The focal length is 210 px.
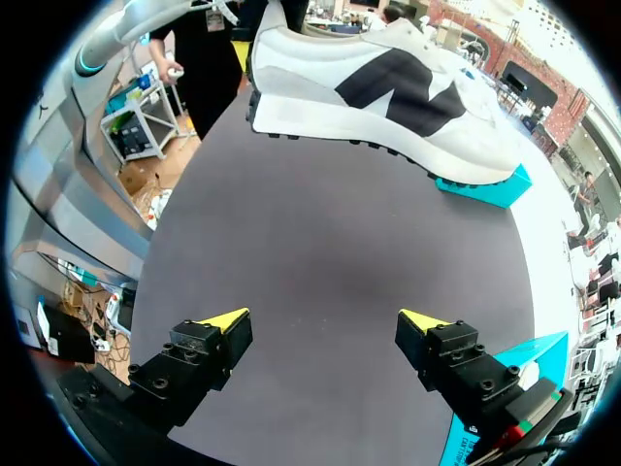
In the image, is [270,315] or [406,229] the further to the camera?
[406,229]

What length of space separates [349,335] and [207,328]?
0.26 metres

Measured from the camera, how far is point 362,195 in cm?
40.9

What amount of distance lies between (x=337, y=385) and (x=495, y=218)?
1.875 feet

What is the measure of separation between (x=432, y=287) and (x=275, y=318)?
281 mm

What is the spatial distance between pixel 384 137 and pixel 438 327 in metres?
0.14

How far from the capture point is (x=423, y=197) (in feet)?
1.40

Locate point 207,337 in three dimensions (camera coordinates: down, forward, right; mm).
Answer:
(39, 64, -47)

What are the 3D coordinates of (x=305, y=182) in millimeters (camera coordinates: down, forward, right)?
(-118, 413, -41)

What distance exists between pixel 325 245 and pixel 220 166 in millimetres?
315

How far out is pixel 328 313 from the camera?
30.5 centimetres

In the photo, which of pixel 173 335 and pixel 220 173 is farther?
pixel 220 173

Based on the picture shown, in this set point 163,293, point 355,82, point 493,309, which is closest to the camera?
point 355,82

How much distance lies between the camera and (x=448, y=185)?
0.43 metres

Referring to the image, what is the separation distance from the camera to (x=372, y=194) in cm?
41.3

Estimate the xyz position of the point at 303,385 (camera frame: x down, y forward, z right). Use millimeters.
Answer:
(223, 250, -33)

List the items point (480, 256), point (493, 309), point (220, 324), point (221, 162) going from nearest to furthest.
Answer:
1. point (220, 324)
2. point (493, 309)
3. point (480, 256)
4. point (221, 162)

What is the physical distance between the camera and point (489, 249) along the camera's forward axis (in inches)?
15.07

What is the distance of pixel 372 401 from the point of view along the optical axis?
0.24 metres

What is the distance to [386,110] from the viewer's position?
0.12m

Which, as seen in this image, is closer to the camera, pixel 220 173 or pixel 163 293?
pixel 163 293

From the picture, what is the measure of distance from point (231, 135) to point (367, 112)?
1.621 feet

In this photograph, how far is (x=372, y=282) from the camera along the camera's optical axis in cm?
33.2
